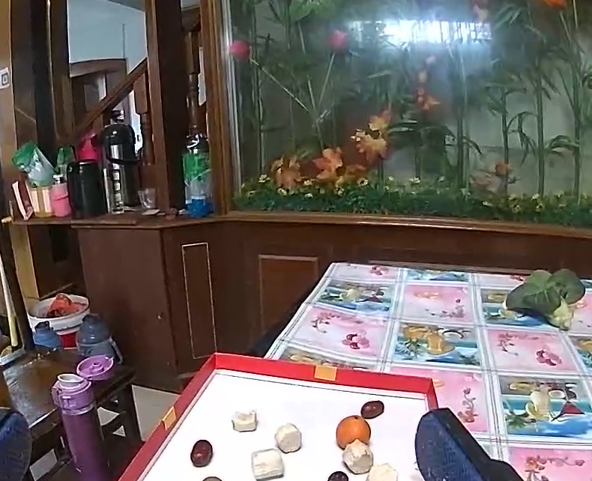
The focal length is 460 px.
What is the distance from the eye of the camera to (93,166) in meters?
1.77

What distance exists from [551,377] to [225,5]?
5.424 feet

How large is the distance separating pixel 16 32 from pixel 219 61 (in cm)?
107.3

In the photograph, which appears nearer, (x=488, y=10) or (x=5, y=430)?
(x=5, y=430)

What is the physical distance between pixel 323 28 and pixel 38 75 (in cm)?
140.7

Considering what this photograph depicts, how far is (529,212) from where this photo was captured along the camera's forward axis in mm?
1516

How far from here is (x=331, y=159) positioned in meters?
1.65

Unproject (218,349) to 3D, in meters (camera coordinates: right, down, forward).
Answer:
(-0.317, 0.452, 1.861)

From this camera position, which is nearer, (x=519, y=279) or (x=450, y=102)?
(x=519, y=279)

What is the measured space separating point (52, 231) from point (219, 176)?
97.9cm

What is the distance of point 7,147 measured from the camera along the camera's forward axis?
1.85 metres

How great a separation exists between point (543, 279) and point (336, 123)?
42.43 inches

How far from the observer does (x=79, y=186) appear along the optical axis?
1.72m

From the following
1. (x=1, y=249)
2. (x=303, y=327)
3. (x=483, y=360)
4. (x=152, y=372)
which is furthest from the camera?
(x=152, y=372)

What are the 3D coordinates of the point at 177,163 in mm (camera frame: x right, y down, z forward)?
(-466, -311, 1785)

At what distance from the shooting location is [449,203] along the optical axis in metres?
1.61

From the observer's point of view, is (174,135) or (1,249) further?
(174,135)

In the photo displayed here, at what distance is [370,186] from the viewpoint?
5.487 feet

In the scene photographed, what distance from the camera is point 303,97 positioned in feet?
5.42

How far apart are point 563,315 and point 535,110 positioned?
42.77 inches

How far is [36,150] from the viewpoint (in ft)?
5.94

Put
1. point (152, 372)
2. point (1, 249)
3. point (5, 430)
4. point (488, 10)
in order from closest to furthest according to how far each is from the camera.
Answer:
point (5, 430) < point (1, 249) < point (488, 10) < point (152, 372)

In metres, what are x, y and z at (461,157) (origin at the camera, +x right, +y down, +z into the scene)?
(0.600, -0.300, 1.577)
